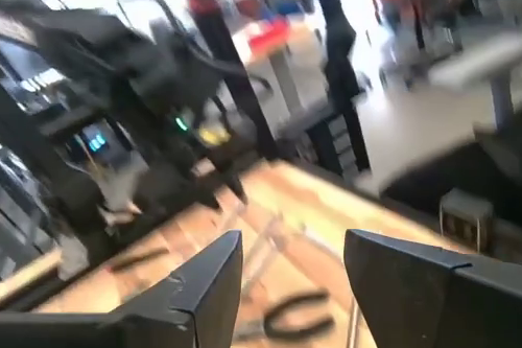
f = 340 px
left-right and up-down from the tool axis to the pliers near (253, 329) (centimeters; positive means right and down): [-3, 22]
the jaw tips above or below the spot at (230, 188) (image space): below
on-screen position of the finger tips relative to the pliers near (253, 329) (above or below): above
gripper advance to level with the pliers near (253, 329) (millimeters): 198
